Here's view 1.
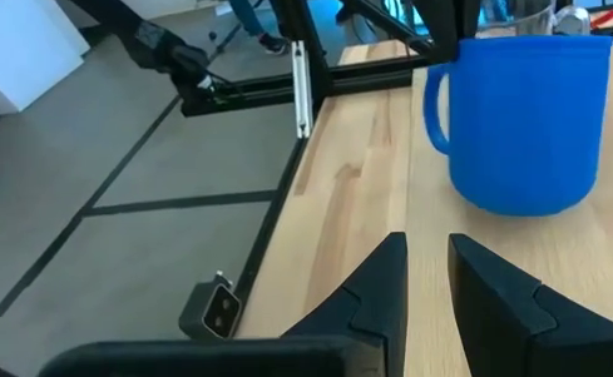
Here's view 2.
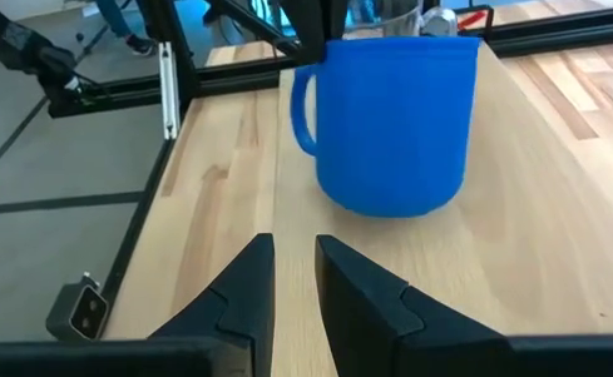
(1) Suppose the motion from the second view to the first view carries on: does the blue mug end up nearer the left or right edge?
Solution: right
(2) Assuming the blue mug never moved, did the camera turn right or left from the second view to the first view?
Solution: left
